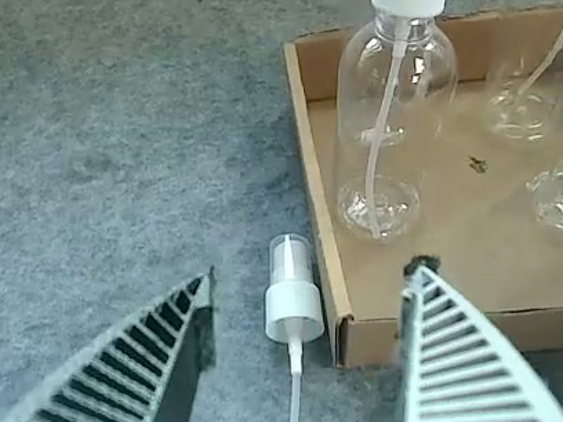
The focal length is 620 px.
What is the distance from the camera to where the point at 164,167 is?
31.1 cm

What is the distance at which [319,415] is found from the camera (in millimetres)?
234

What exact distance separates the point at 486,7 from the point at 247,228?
0.671 feet

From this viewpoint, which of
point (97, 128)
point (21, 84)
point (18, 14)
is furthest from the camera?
point (18, 14)

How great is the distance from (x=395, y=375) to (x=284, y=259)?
0.061 m

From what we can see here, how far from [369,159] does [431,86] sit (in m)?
0.037

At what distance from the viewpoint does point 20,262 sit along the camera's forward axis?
28.1 centimetres

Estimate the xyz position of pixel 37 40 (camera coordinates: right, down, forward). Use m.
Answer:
(-0.153, -0.107, 0.380)

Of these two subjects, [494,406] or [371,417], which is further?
[371,417]

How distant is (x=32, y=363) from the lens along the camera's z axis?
25.1 centimetres

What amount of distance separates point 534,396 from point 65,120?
0.294m

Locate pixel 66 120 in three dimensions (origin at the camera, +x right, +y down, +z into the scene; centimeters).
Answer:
(-11.8, -5.0, 33.5)

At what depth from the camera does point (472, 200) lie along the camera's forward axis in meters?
0.288

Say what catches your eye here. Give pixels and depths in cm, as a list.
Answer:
- box (487, 258): 26.9 cm

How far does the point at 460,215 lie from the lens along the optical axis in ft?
0.929

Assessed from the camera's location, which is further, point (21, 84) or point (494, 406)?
point (21, 84)

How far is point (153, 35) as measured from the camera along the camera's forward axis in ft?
1.235

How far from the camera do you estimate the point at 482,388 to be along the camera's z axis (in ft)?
0.332
